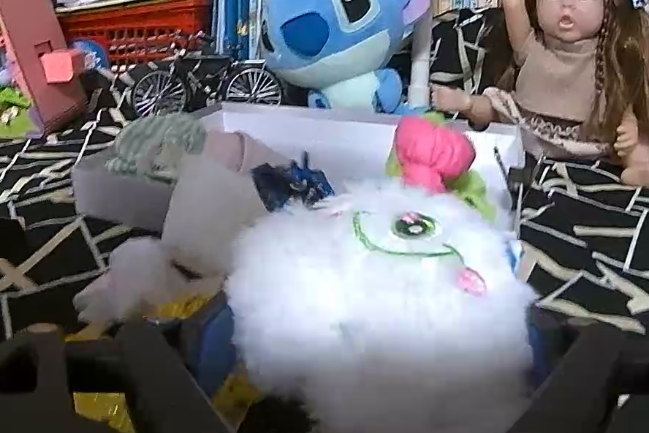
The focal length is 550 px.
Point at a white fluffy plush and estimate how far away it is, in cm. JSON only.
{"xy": [377, 274], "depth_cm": 11.8}
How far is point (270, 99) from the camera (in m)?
0.604
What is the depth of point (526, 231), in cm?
35.0
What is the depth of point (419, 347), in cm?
10.7
